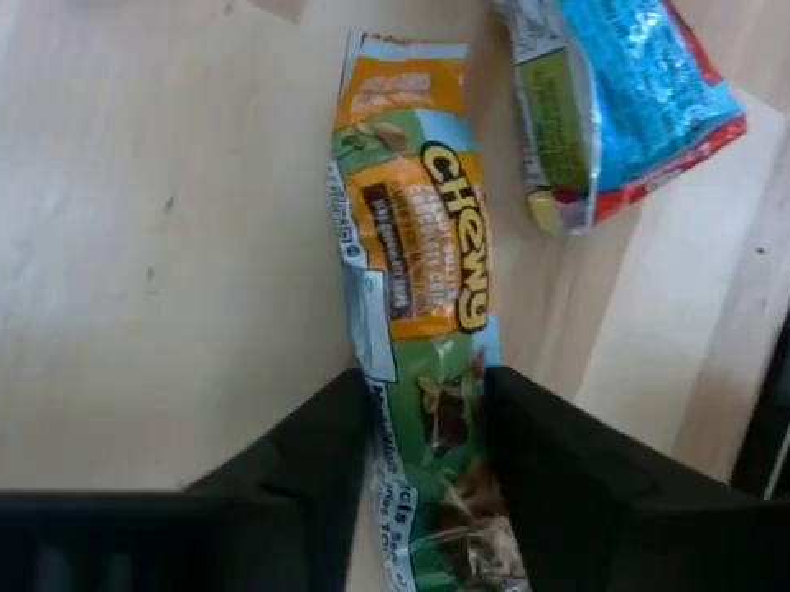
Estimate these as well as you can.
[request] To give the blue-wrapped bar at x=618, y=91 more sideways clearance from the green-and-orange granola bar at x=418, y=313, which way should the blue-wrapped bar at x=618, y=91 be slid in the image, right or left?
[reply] Right
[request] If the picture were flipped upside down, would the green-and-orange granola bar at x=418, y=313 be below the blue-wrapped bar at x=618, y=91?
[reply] No
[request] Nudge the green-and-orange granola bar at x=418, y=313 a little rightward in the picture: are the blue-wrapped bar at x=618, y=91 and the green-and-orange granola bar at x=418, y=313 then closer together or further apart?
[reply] Closer together
